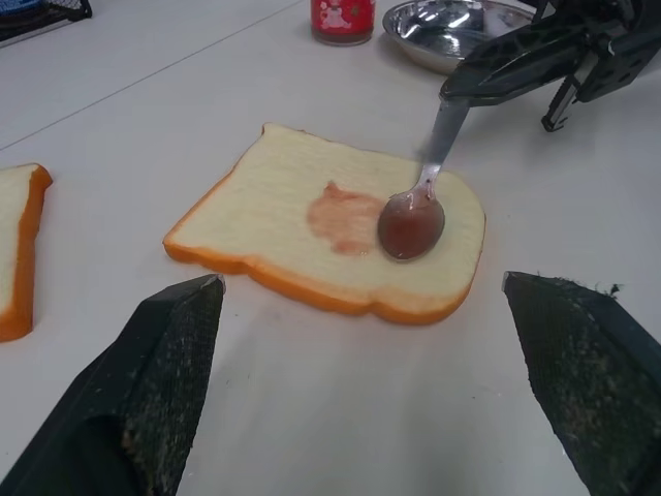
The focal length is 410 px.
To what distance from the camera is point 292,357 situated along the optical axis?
6.26 inches

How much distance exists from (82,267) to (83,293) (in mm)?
17

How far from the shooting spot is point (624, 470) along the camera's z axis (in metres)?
0.06

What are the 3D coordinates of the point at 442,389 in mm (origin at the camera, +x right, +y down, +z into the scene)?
(42, 50, 150)

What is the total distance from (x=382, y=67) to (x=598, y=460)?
1.076ft

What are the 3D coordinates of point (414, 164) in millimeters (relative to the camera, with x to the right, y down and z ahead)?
(47, -49, 224)

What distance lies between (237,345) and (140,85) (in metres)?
0.25

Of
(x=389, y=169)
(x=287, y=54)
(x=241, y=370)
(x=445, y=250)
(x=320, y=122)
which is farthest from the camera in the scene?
(x=287, y=54)

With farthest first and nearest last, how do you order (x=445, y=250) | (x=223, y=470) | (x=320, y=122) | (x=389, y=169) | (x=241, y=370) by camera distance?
(x=320, y=122) → (x=389, y=169) → (x=445, y=250) → (x=241, y=370) → (x=223, y=470)

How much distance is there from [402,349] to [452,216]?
72 millimetres

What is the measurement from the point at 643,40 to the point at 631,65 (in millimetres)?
12

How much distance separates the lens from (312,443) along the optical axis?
137 mm

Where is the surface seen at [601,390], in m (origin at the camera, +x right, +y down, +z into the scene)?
(0.045, 0.022, 0.067)

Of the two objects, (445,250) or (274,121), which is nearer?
(445,250)

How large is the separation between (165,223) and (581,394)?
7.59 inches

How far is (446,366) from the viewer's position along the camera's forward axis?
0.16m

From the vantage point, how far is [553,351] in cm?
8.0

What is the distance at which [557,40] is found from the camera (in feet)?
0.64

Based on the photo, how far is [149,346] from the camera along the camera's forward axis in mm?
65

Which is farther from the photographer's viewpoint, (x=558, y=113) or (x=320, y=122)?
(x=320, y=122)

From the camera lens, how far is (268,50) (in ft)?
1.18

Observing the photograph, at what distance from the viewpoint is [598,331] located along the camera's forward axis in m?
0.07
